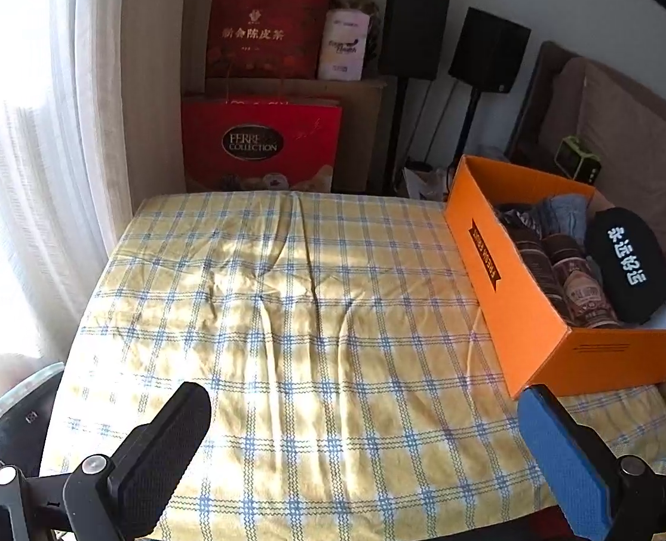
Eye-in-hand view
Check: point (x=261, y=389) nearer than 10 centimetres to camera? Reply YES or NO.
NO.
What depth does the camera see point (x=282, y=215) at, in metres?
0.437 metres.
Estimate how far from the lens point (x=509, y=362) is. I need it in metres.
0.284 metres.
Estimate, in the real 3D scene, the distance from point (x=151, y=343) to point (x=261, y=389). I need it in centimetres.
10.8 centimetres.
